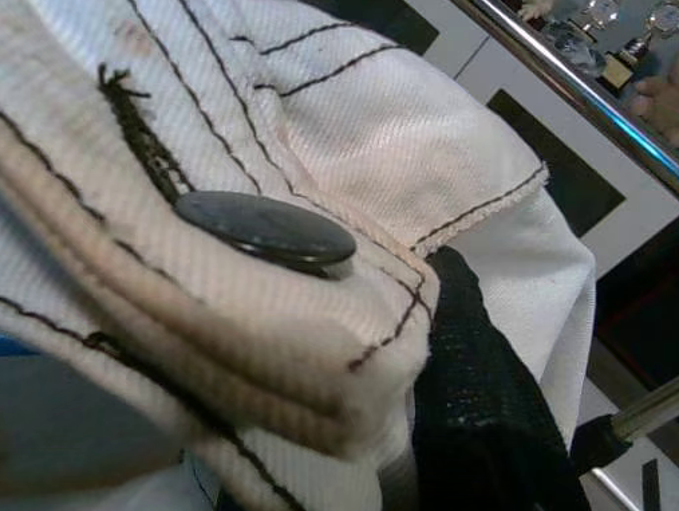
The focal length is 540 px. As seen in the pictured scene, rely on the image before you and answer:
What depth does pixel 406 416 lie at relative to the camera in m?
0.062

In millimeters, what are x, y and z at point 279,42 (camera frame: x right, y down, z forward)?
(-10, -37, 90)

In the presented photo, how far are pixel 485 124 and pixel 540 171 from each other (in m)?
0.018

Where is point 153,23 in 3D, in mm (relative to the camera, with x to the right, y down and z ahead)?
(-23, -29, 66)

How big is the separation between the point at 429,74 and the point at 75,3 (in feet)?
0.195

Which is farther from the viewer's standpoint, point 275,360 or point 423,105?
point 423,105

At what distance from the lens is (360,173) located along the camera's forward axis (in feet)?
0.299

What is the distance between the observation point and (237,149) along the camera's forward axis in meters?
0.068

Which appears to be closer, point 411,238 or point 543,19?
point 411,238

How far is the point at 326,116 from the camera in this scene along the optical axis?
0.092 metres

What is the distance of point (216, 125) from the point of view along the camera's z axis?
0.067 metres

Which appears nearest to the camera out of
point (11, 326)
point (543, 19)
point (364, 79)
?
point (11, 326)

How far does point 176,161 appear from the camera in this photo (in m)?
0.061

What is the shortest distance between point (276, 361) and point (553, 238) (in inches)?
3.25

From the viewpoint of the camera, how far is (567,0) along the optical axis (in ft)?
3.111

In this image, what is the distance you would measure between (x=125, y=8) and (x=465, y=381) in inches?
2.38

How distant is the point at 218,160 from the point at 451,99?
0.051 m

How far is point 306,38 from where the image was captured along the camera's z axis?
3.61 inches

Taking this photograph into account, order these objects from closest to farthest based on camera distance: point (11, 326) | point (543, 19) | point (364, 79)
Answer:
point (11, 326) → point (364, 79) → point (543, 19)

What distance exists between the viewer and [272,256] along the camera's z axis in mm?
61

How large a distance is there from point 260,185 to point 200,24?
2.4cm

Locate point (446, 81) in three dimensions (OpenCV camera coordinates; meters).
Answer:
(0.020, -0.033, 0.099)
